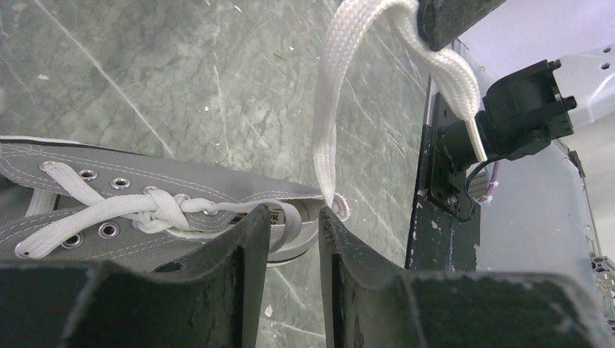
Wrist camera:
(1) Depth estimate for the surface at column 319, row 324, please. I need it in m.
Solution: 0.257
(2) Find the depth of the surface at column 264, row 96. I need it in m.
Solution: 0.302
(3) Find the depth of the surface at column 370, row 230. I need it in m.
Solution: 0.322
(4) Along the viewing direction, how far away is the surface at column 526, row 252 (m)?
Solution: 0.486
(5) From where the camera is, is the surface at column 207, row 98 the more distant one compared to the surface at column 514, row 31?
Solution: no
